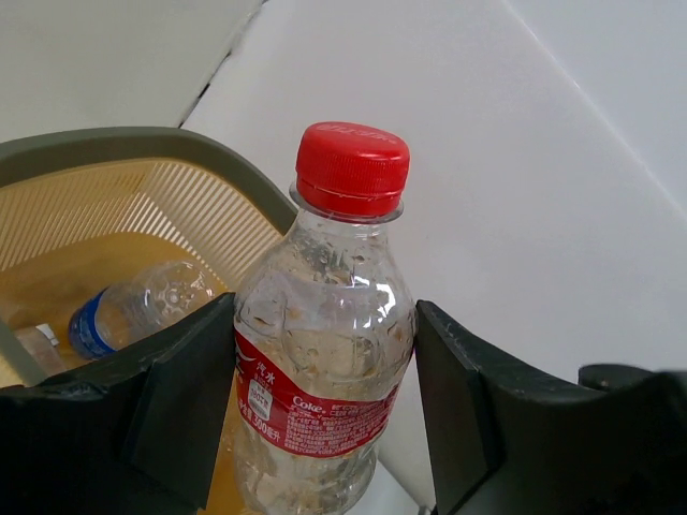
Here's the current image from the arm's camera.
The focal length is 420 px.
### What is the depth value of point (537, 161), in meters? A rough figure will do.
about 0.49 meters

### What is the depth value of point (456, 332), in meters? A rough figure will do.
about 0.11 meters

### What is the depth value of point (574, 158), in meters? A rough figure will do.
about 0.47 meters

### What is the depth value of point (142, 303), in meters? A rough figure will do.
about 0.31 meters

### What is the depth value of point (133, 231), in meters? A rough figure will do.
about 0.36 meters

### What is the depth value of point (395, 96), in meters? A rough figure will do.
about 0.53 meters

